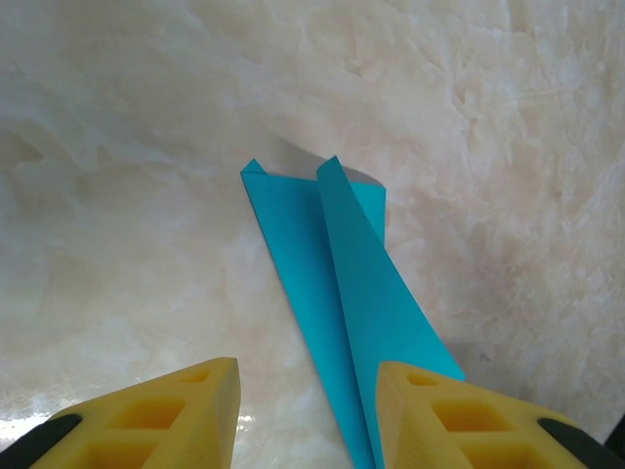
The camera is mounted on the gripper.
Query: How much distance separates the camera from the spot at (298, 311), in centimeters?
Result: ~18.6 cm
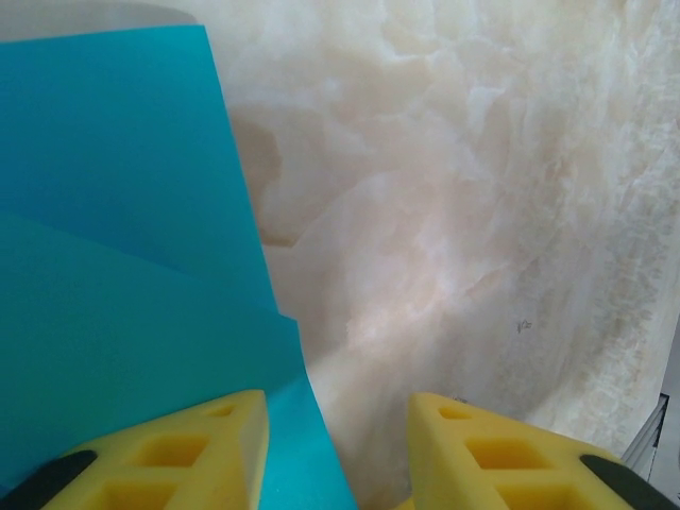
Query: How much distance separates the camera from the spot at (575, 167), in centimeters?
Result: ~19.1 cm
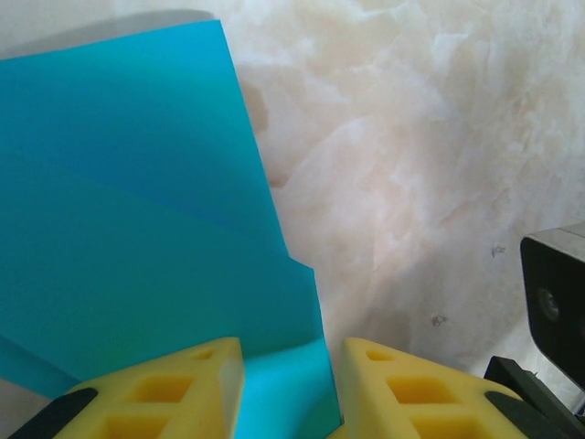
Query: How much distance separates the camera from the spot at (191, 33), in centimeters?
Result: ~7.1 cm
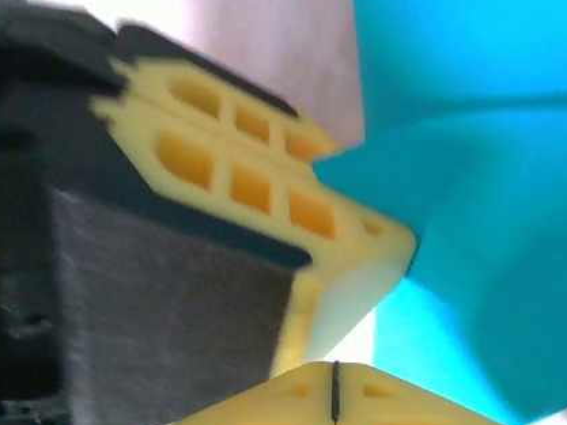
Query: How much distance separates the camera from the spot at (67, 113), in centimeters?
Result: ~8.0 cm
